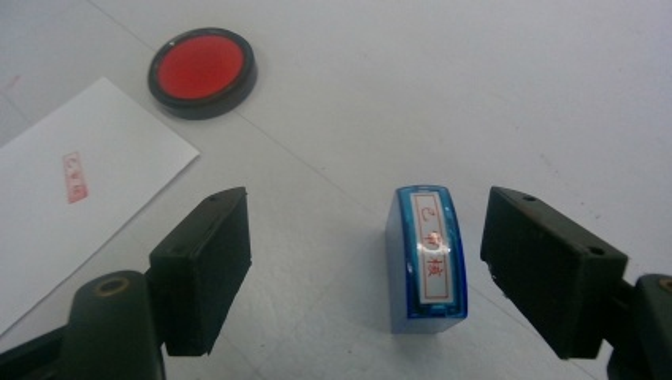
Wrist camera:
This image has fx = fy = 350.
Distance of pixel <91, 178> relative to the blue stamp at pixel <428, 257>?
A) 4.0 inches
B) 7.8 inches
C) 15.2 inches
B) 7.8 inches
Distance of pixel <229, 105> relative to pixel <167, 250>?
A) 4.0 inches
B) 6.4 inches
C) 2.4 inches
B) 6.4 inches
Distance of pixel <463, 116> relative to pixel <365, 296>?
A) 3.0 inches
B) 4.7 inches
B) 4.7 inches
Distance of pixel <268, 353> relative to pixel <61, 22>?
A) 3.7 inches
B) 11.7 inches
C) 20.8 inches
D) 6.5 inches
B) 11.7 inches
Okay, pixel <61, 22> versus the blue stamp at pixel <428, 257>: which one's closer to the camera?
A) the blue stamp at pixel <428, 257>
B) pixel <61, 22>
A) the blue stamp at pixel <428, 257>
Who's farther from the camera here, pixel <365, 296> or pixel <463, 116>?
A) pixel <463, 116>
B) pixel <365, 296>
A) pixel <463, 116>
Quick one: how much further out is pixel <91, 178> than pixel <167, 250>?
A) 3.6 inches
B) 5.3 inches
B) 5.3 inches
